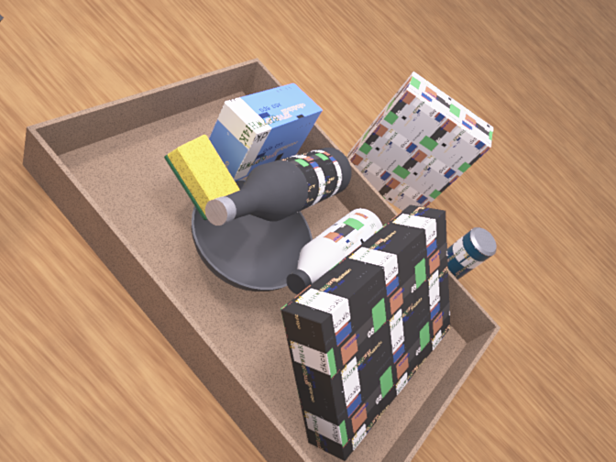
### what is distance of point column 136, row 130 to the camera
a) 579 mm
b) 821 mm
b) 821 mm

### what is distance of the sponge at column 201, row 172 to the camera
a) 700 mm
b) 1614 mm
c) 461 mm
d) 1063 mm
a) 700 mm

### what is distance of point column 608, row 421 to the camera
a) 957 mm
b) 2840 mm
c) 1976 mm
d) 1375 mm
a) 957 mm

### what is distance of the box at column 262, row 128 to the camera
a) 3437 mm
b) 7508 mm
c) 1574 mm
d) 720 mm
d) 720 mm

